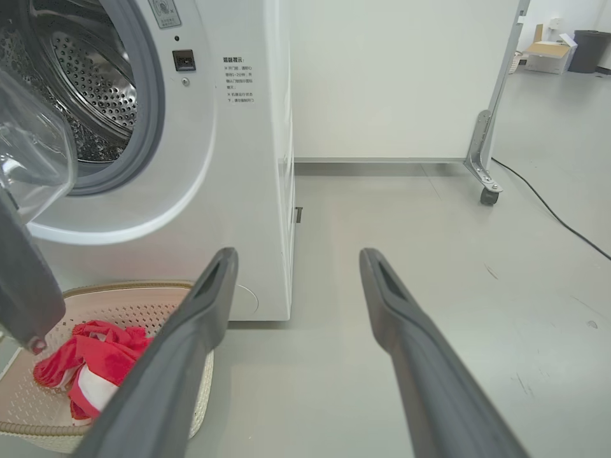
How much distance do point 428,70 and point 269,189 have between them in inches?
25.99

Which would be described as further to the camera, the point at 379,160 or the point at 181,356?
the point at 379,160

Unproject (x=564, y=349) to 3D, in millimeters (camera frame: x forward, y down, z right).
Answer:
(527, 198, 424)

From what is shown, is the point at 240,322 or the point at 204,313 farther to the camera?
the point at 240,322

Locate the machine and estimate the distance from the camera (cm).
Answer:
(235,159), 34.4 cm

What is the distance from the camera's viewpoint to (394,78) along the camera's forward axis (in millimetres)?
814

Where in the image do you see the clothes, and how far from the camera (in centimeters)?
(90, 357), 36.4 centimeters

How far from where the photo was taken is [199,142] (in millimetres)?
347

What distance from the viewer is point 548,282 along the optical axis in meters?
0.649

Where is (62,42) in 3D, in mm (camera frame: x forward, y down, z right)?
(540, -353, -457)

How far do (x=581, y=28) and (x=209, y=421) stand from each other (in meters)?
3.194

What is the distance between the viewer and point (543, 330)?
0.557m

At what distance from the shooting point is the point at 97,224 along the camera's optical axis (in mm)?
416

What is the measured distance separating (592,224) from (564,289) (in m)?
0.299

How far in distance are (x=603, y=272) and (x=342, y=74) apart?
0.735 metres

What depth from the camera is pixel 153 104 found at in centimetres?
31.8

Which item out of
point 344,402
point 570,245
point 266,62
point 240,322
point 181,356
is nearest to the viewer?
point 181,356

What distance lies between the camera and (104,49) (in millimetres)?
553

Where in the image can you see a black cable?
(579, 235)

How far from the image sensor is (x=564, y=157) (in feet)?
3.647

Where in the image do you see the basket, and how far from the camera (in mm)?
[6,413], 327 mm
